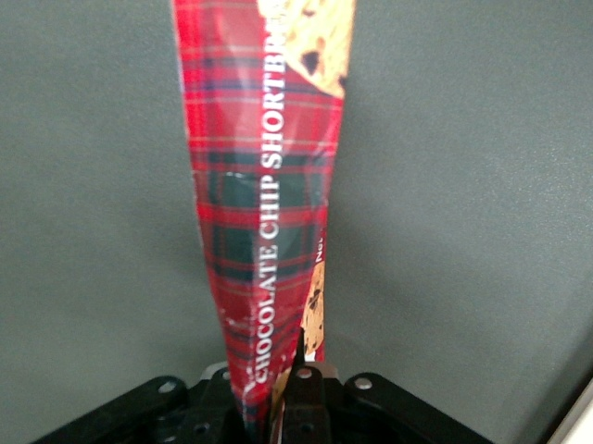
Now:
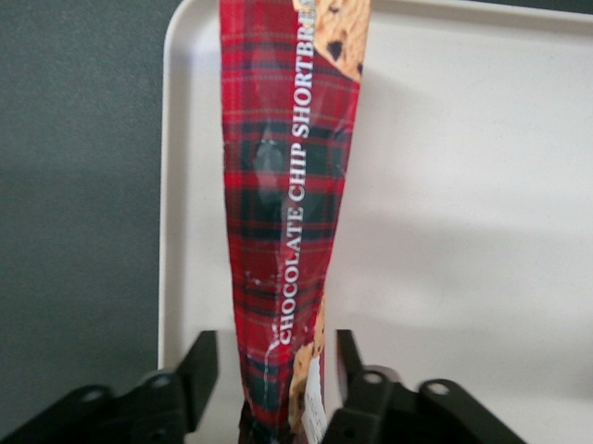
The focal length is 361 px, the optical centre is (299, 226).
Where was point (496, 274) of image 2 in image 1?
out of view
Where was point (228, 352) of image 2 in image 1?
out of view
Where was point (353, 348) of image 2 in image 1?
on the gripper
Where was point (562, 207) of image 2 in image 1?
out of view
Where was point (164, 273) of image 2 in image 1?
out of view
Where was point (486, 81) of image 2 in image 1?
out of view
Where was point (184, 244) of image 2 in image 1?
out of view
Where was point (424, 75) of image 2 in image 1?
out of view
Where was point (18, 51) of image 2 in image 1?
out of view
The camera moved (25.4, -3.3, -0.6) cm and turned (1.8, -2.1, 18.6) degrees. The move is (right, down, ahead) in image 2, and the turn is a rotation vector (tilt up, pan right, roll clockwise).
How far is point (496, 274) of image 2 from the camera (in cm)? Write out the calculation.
Same point in image 1: out of view, so can't triangulate
Depth ≈ 19.5 cm
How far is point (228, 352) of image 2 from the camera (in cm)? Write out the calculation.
Same point in image 1: out of view, so can't triangulate
Depth ≈ 19.5 cm
